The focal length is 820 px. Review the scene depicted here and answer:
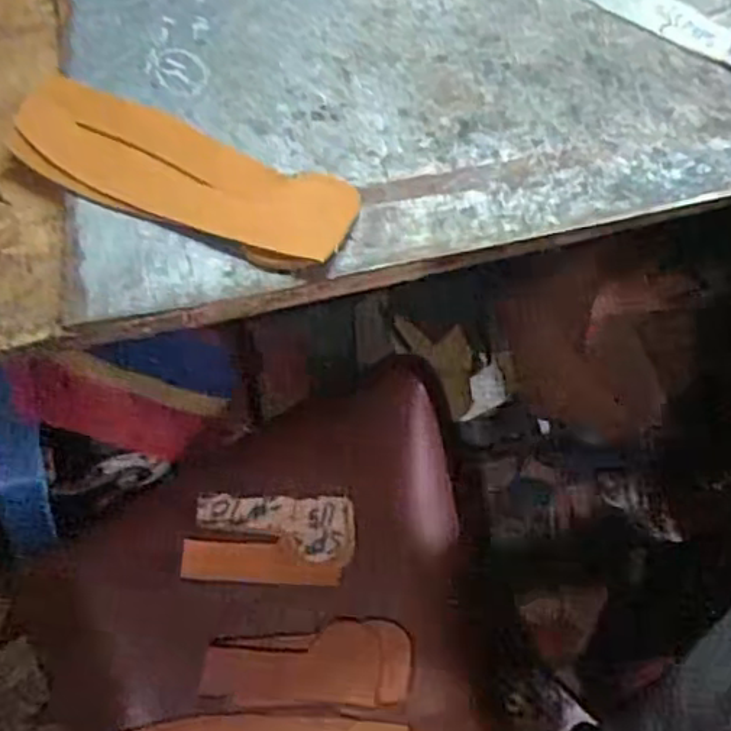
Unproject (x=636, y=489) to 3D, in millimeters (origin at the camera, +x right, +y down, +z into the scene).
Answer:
(411, 189, 1238)

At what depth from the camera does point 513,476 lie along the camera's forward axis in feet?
4.34

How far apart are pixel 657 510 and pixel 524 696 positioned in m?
0.34

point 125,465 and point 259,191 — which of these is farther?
point 125,465

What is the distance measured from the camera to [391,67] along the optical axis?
0.53 metres

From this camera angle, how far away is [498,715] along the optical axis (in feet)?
3.65

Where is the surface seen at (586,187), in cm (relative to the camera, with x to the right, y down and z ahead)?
(13.2, -10.6, 48.1)

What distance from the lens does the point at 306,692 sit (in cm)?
61.4

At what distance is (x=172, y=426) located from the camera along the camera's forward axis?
0.73 meters

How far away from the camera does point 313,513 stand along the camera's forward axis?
2.204 feet

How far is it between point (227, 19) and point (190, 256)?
20.7cm

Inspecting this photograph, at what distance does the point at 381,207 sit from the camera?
472 mm

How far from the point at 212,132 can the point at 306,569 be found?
0.35m

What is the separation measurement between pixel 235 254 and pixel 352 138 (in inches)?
4.46

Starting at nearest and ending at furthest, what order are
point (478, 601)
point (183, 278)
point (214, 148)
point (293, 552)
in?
point (183, 278)
point (214, 148)
point (293, 552)
point (478, 601)

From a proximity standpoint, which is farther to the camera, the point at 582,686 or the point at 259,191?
the point at 582,686

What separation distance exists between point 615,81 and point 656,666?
0.90 meters

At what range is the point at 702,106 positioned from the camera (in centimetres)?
51.5

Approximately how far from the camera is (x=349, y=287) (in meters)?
0.46

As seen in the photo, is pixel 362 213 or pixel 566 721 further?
pixel 566 721

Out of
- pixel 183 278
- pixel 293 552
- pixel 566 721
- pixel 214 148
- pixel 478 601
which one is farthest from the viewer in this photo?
pixel 478 601

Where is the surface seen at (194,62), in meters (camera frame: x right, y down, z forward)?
(-0.113, -0.199, 0.535)

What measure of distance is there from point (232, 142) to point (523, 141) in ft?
0.59
